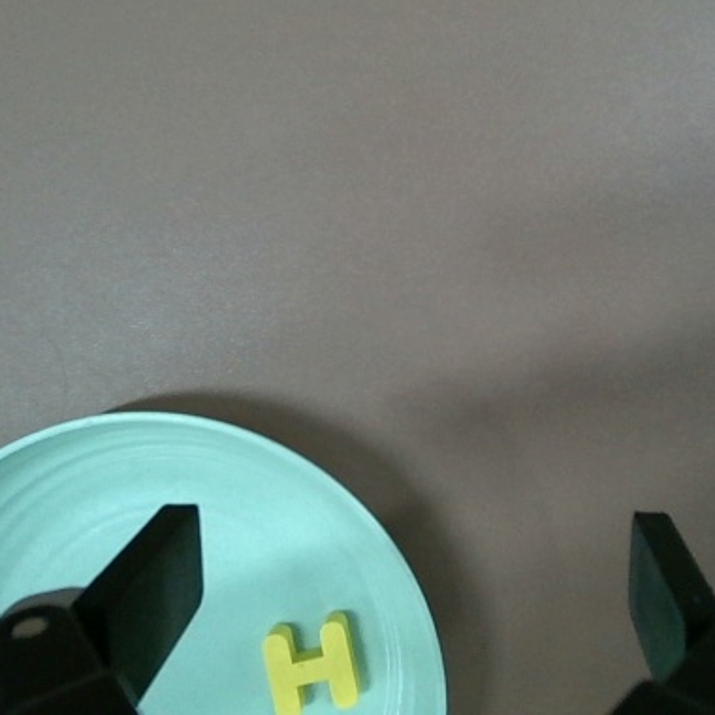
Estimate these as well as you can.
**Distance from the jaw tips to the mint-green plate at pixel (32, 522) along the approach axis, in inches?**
3.7

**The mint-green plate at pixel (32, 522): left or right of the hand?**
left

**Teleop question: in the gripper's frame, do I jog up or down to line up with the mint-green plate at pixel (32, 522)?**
down

